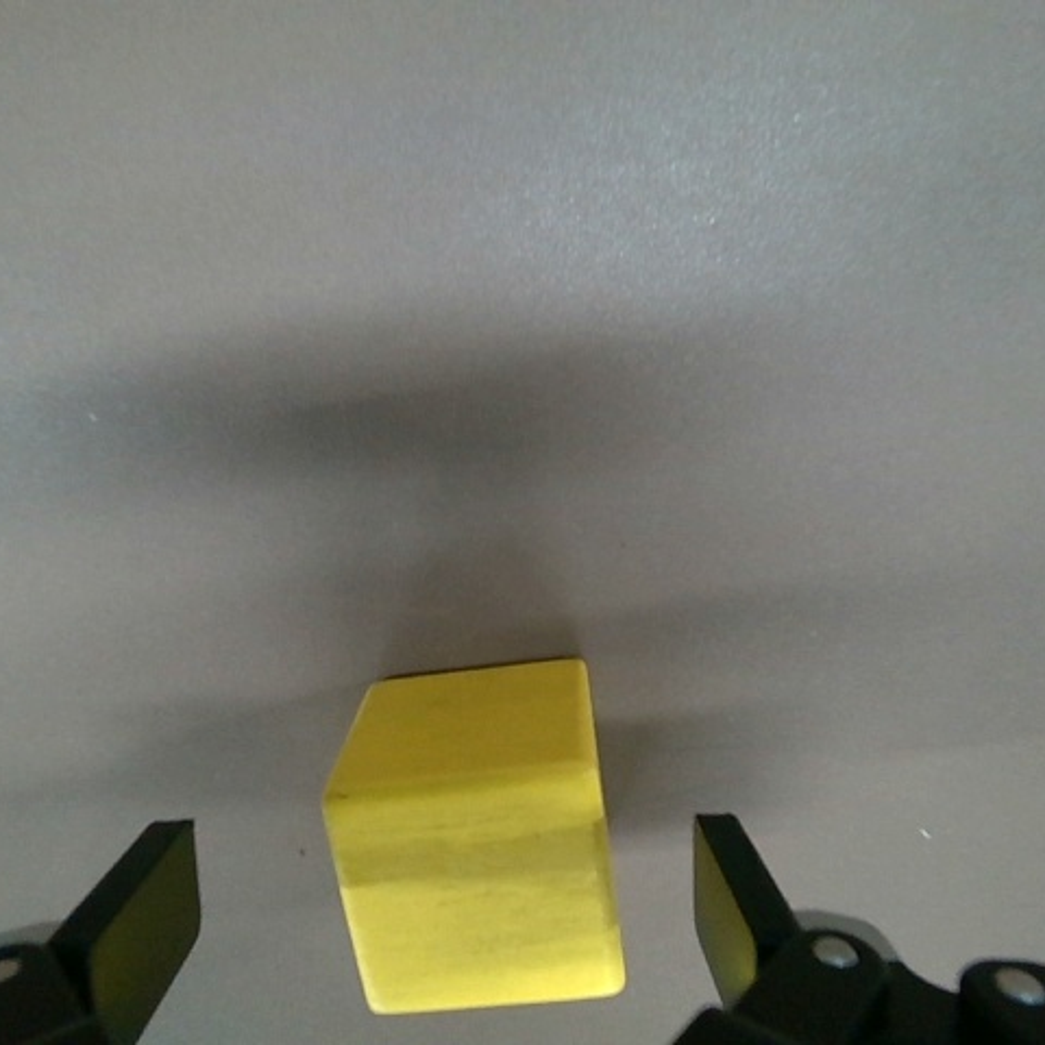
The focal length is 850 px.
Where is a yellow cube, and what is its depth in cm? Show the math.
Pixel: (464, 793)
Edge pixels: (334, 858), (606, 824)
Apparent size = √((606 - 334)² + (858 - 824)²) = 274 px
Real size ≈ 5.1 cm
Depth = focal length × real size / apparent size = 850 × 5.1 / 274 = 15.8 cm
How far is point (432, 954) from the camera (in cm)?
16.0
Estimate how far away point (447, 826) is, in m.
0.152
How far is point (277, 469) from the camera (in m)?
0.187
